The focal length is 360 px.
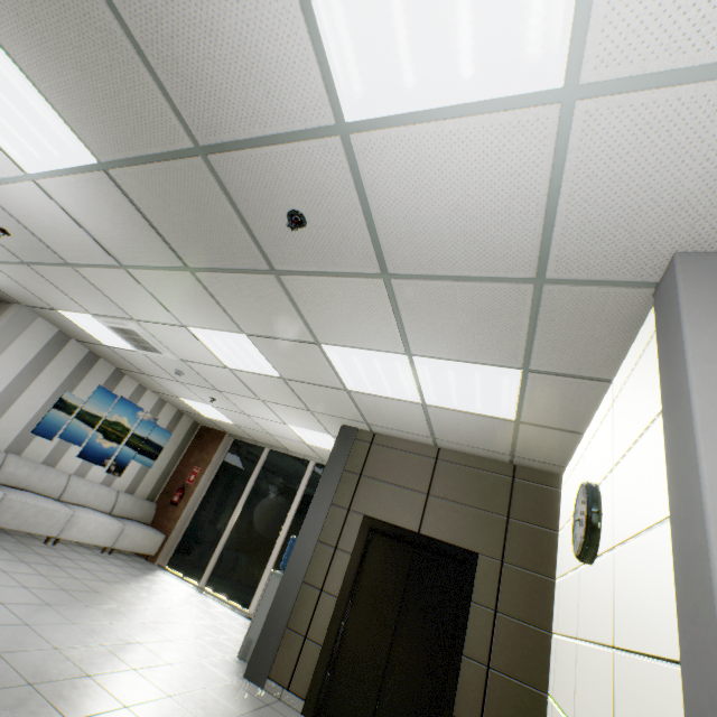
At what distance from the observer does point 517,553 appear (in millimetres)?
4172

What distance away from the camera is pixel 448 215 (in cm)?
201

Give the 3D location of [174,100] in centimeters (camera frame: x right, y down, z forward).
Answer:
(-103, -144, 199)

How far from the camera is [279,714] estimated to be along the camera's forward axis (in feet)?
12.1

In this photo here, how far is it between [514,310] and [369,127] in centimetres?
147

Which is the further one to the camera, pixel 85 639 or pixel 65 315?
pixel 65 315

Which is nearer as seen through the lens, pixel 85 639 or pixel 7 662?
pixel 7 662

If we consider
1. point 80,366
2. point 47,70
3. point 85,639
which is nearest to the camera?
point 47,70

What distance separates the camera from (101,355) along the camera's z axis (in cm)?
737

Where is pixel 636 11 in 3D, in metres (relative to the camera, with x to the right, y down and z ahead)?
(0.91, -1.13, 1.17)

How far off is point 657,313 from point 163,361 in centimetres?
660

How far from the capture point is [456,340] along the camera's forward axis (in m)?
2.93

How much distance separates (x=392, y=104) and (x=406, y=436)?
430 centimetres

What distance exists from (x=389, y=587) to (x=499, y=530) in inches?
60.0

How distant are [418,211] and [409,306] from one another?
2.79 ft

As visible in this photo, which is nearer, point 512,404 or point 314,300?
point 314,300

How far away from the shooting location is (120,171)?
2621mm

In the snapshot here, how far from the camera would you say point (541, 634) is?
372cm

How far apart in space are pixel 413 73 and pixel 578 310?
165cm

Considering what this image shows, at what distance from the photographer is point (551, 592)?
389 centimetres

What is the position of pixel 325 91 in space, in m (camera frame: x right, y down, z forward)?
(-0.16, -1.26, 1.69)

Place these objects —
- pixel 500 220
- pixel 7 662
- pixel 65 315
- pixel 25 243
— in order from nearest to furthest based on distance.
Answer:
pixel 500 220
pixel 7 662
pixel 25 243
pixel 65 315

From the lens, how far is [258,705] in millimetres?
3691
